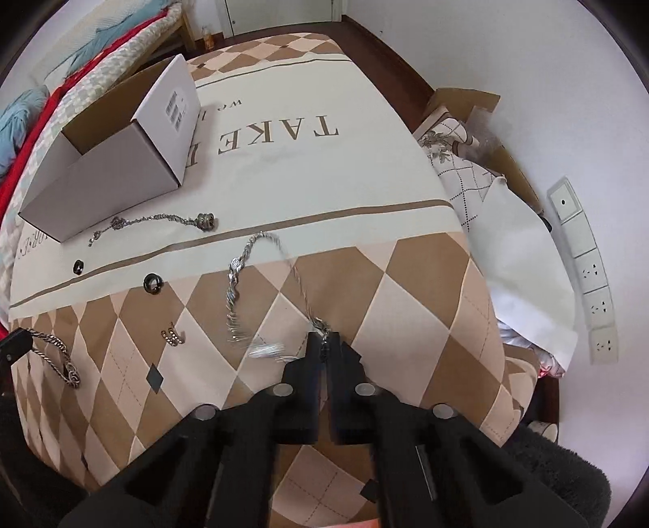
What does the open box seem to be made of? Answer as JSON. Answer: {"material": "cardboard"}
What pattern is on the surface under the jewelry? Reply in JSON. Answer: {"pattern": "brown and cream argyle diamonds"}
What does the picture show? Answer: A black gripper reaches over a cloth-covered table with chains, rings and an open box on it, in a room with white walls.
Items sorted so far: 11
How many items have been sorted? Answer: So far, 11 items have been sorted.
Camera distance of pixel (297, 192)? A rough figure will do. Answer: around 155 millimetres
